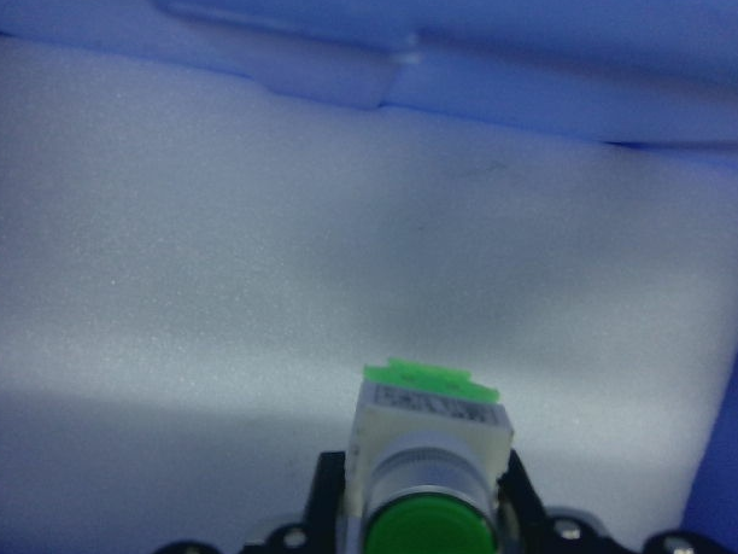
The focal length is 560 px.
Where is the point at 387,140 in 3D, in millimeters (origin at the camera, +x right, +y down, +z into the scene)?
(7, -51, 207)

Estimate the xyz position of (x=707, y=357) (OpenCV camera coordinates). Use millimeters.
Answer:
(143, 34, 234)

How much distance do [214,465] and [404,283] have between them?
0.113 metres

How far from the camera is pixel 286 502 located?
0.244 m

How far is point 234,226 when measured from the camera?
0.213 m

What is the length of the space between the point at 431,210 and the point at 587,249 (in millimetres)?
65

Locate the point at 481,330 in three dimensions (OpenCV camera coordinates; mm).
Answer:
(46, 22, 227)

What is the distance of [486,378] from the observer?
23.2 centimetres

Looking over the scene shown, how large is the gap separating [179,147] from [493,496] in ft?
0.518

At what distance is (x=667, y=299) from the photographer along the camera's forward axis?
227 mm

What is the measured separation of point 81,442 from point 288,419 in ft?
0.285

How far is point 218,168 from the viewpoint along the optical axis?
0.207m

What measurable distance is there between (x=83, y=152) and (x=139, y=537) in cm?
16.6

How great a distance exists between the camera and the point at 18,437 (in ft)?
0.761

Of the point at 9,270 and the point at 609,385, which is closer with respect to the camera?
the point at 9,270

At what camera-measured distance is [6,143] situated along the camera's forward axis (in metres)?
0.202

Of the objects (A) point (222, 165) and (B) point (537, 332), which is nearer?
(A) point (222, 165)

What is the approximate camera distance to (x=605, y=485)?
248 mm

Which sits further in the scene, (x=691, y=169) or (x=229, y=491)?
(x=229, y=491)

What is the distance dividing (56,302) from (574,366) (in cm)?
21.0

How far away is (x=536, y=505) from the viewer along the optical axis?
12.4cm
